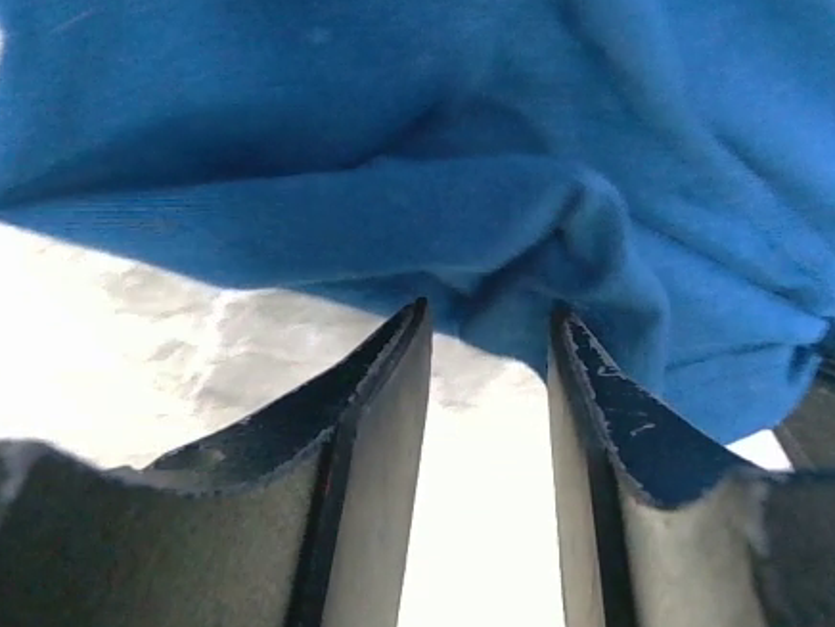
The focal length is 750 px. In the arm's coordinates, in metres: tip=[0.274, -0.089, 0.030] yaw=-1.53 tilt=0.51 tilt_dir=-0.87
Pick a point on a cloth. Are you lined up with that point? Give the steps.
Cloth: pixel (736, 62)
Where the gripper would land: (473, 299)
Gap right in the image ≈ 0.063 m
Gap up in the image ≈ 0.040 m
Image right, in the arm's axes = (cos(yaw), sin(yaw)) = (cos(-1.53), sin(-1.53)) = (0.041, -0.999)
Image up, in the arm's axes = (-sin(yaw), cos(yaw)) = (0.999, 0.041)
Move = gap right * image right + gap up * image up = 0.063 * (0.041, -0.999) + 0.040 * (0.999, 0.041) = (0.043, -0.061) m
Goal = tip + move = (0.274, -0.089) + (0.043, -0.061) = (0.317, -0.150) m
Length of the move = sqrt(0.043^2 + (-0.061)^2) = 0.075 m
Lined up (within 0.02 m)? 0.075 >= 0.02, so no
